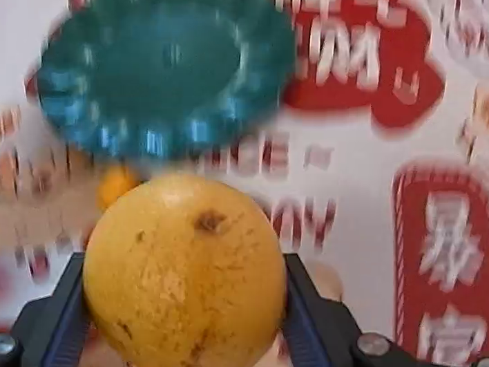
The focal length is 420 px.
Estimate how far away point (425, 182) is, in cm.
29.4
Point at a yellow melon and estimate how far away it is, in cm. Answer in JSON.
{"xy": [184, 274], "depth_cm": 8.8}
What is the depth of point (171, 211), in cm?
9.6
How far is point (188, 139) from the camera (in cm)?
32.3
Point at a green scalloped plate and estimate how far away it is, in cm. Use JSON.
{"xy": [177, 61], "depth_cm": 38.5}
